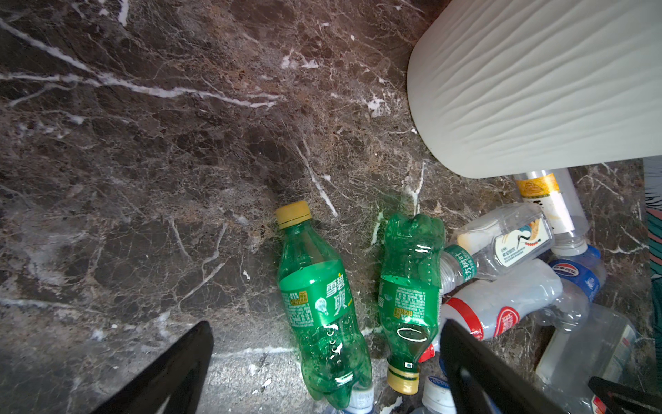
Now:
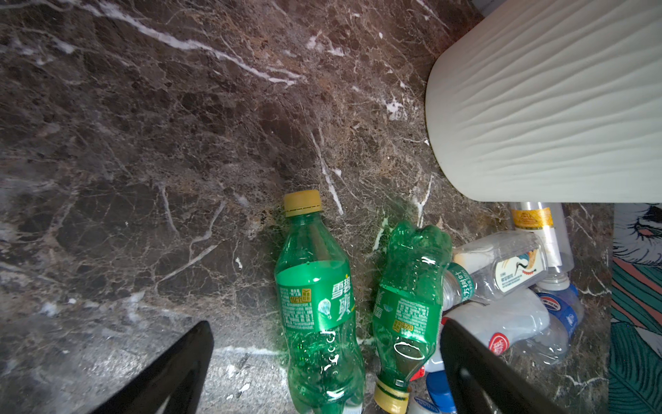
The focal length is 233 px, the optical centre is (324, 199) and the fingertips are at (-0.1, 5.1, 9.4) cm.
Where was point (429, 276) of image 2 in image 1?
[423, 262]
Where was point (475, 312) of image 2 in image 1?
[482, 290]
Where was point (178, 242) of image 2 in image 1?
[192, 265]
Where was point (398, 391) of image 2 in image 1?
[408, 373]
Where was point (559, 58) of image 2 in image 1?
[519, 34]
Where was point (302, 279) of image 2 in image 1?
[301, 282]
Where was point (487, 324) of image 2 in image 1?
[494, 299]
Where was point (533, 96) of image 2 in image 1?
[501, 73]
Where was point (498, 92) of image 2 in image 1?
[470, 74]
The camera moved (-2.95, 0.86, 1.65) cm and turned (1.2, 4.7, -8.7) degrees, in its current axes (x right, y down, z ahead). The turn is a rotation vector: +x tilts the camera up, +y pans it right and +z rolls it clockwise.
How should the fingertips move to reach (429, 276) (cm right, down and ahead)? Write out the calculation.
Same point in image 1: (423, 262)
Lens distortion: small
Without the rotation = (423, 262) rotated by (-1.2, -4.7, 8.7) degrees = (391, 278)
Disparity in x = 391 - 429 = -38 px
Pixels from centre = 391 - 324 = 67 px
Depth = (focal length * move right - pixels from centre * move ahead) / disparity = (233 * (-2.95) - 67 * 1.65) / (-38) = (-687.35 - 110.55) / (-38) = -797.9 / (-38) = 21.0 cm
Right of the camera ~ 9.4 cm
Down from the camera ~ 6.4 cm
Offset = (right, down, depth) - fingertips = (9.4, 6.4, 21.0) - (-0.1, 5.1, 9.4) = (9.5, 1.3, 11.6) cm
Between the fingers? no
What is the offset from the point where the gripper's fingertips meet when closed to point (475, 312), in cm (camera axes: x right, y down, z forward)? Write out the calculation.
Same point in image 1: (482, 290)
Lens distortion: small
Without the rotation = (482, 290) rotated by (-1.2, -4.7, 8.7) degrees = (442, 312)
Disparity in x = 442 - 475 = -33 px
Pixels from centre = 442 - 324 = 118 px
Depth = (focal length * move right - pixels from centre * move ahead) / disparity = (233 * (-2.95) - 118 * 1.65) / (-33) = (-687.35 - 194.7) / (-33) = -882.05 / (-33) = 26.7 cm
Right of the camera ~ 17.3 cm
Down from the camera ~ 12.1 cm
Offset = (right, down, depth) - fingertips = (17.3, 12.1, 26.7) - (-0.1, 5.1, 9.4) = (17.4, 7.0, 17.3) cm
Between the fingers? no
